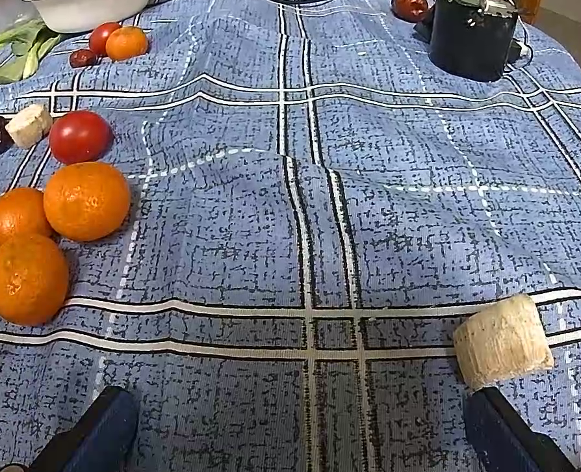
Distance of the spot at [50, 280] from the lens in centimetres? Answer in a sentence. The distance from the camera to the spot at [50, 280] is 11.9 cm.
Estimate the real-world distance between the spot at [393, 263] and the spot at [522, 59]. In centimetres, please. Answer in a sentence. A straight line from the spot at [393, 263] to the spot at [522, 59] would be 22.1 cm long.
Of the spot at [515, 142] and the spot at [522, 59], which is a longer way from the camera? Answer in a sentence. Looking at the spot at [515, 142] and the spot at [522, 59], the one further back is the spot at [522, 59].
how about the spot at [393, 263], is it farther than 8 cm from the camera yes
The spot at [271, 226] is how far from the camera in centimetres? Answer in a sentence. The distance between the lens and the spot at [271, 226] is 15.2 cm.
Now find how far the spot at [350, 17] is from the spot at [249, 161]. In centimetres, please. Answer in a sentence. The straight-line distance between the spot at [249, 161] and the spot at [350, 17] is 22.4 cm.
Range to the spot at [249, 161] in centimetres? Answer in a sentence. From the lens, the spot at [249, 161] is about 15.4 cm away.
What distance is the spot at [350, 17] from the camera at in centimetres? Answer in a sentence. From the viewpoint of this photo, the spot at [350, 17] is 29.9 cm away.
